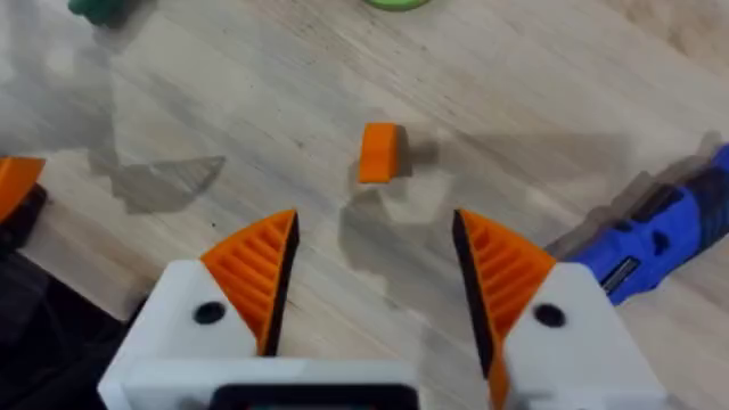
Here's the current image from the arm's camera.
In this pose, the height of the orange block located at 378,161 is 3.5 inches.
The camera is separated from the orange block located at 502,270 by 5.8 inches.
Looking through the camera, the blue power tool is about 11.4 inches away.
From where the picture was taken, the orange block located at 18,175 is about 8.2 inches away.
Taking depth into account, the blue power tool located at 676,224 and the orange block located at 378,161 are 8.4 inches apart.
